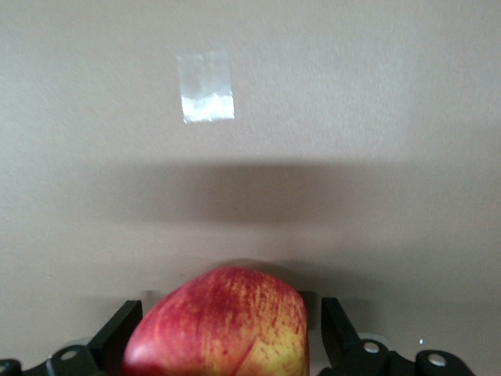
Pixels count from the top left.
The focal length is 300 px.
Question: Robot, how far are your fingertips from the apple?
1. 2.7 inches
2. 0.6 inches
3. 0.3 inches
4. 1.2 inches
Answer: 1

